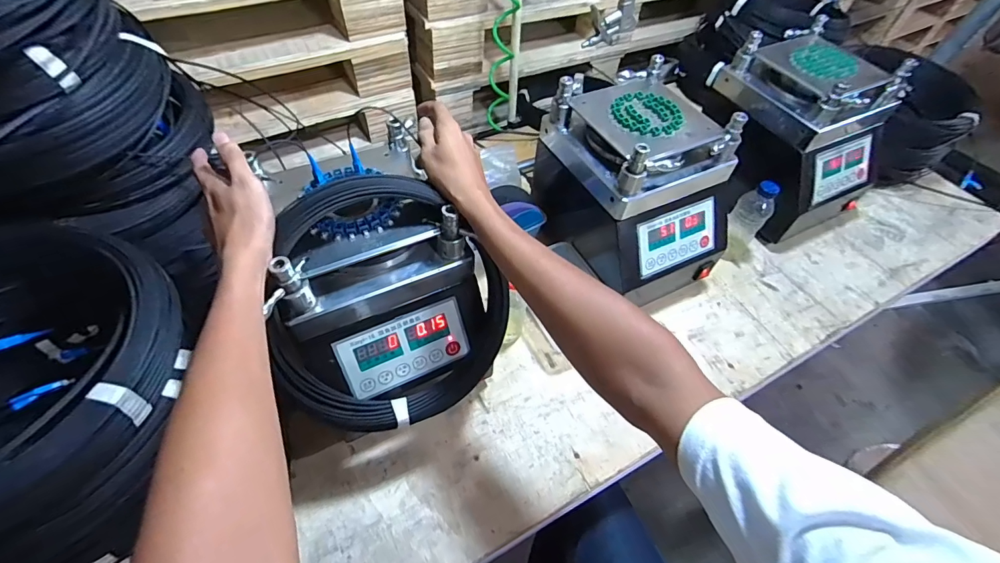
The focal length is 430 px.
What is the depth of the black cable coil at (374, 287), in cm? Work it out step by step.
Edge pixels: (379, 173), (379, 432)
Actual span: about 28.5 cm
Span in the image = 432 - 173 = 259 px
Depth = focal length * actual span / span in the image = 430 * 28.5 / 259 = 47.3 cm
